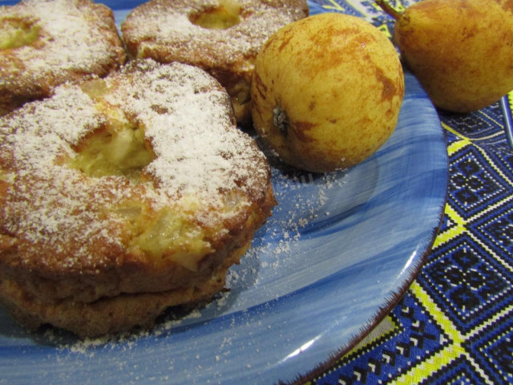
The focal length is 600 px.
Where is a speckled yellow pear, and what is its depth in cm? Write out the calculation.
Location: (326, 92)
Edges: (289, 163), (363, 20)
Span in the image = √((363 - 289)² + (163 - 20)²) = 161 px
Real span ≈ 6.5 cm
Distance = focal length × real span / span in the image = 600 × 6.5 / 161 = 24.2 cm
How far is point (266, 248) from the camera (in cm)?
24.4
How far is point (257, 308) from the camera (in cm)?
21.8
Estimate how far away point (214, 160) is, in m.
0.218
